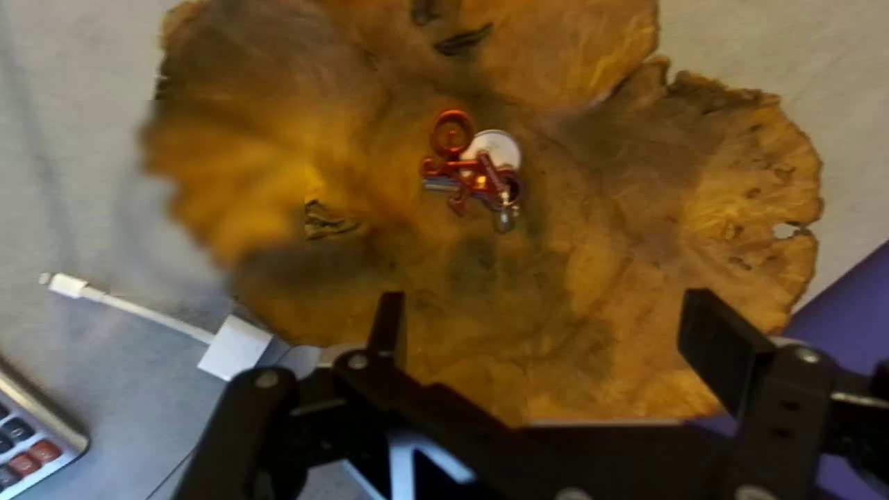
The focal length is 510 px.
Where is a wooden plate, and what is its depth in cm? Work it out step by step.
Position in the image: (625, 229)
Edges: (153, 213), (821, 213)
Span in the image = 821 - 153 = 668 px
Real span ≈ 32.8 cm
Depth = focal length × real span / span in the image = 510 × 32.8 / 668 = 25.0 cm
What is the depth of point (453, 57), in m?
0.22
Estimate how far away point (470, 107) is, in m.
0.24
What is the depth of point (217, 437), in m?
0.09
